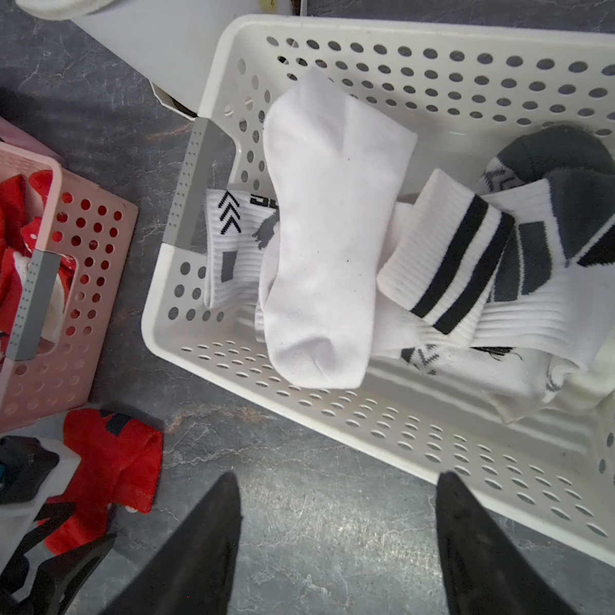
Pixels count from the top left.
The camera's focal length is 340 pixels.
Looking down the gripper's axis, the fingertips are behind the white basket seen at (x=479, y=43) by 0.149 m.
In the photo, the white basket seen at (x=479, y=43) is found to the right of the gripper.
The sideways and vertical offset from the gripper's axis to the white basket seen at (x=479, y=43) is 0.072 m to the right and 0.118 m up.
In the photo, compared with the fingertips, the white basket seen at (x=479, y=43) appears higher.
